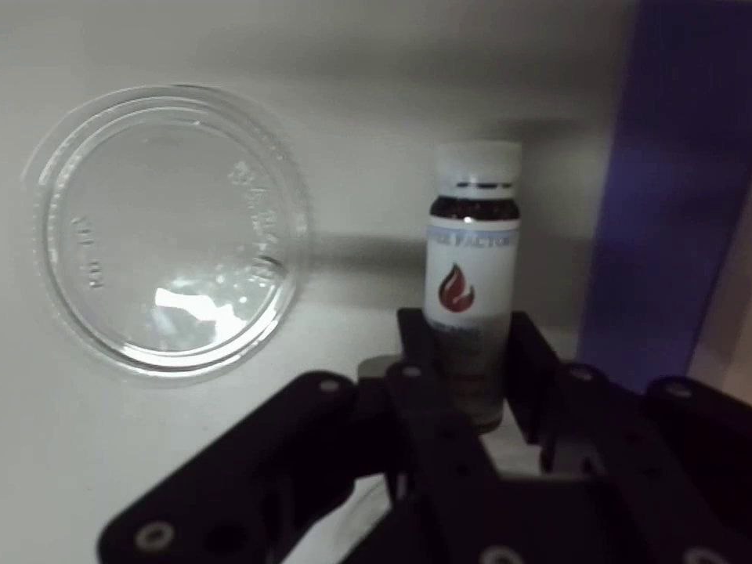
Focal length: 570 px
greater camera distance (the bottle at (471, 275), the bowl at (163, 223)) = the bowl
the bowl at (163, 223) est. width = 11.9 centimeters
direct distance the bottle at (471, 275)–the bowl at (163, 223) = 14.8 centimeters
